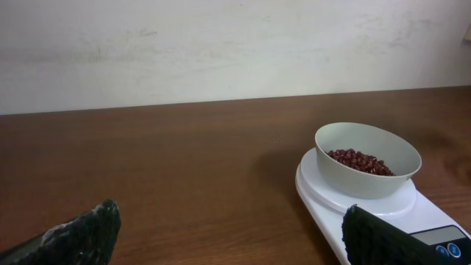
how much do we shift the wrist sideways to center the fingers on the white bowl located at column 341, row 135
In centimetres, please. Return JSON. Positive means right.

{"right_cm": 15.4}

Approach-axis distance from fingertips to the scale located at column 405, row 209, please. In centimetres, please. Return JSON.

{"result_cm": 13.3}

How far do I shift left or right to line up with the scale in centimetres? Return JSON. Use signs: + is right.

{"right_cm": 19.3}

